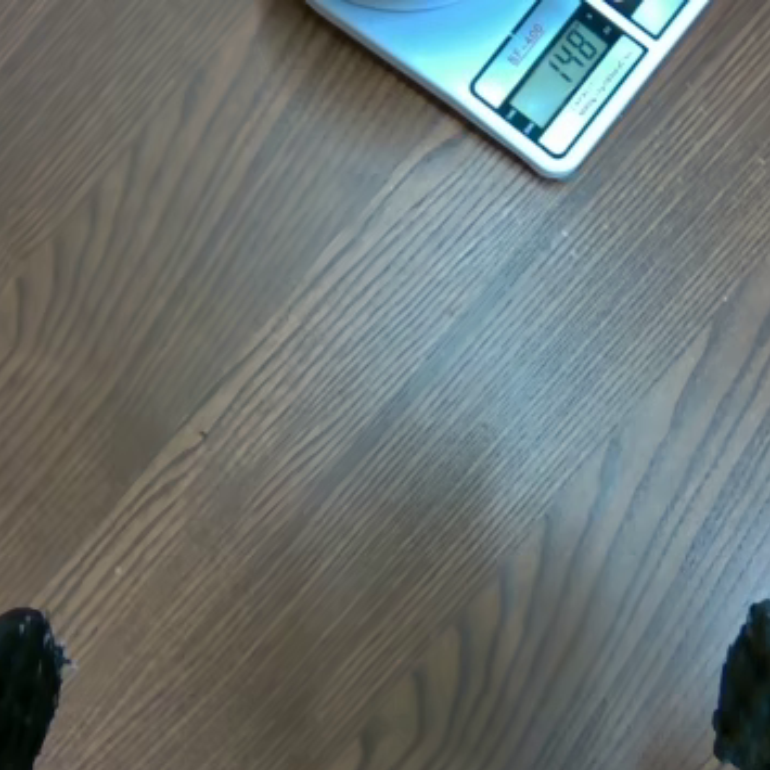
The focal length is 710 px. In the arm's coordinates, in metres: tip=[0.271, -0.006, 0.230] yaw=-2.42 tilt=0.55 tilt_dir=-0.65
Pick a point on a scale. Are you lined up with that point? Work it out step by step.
Scale: pixel (539, 66)
Going straight down, the gripper lands at: (451, 507)
Offset right in the picture ≈ 0.041 m
Offset up in the picture ≈ 0.207 m
Picture right, in the arm's axes = (cos(yaw), sin(yaw)) = (cos(-2.42), sin(-2.42)) = (-0.751, -0.661)
Picture up, in the arm's axes = (-sin(yaw), cos(yaw)) = (0.661, -0.751)
Move = offset right × picture right + offset up × picture up = 0.041 × (-0.751, -0.661) + 0.207 × (0.661, -0.751) = (0.106, -0.183) m
New position = tip + move = (0.271, -0.006) + (0.106, -0.183) = (0.377, -0.189) m
Length of the move = √(0.106² + (-0.183)²) = 0.211 m
Lined up (within 0.02 m)? 0.211 ≥ 0.02, so no
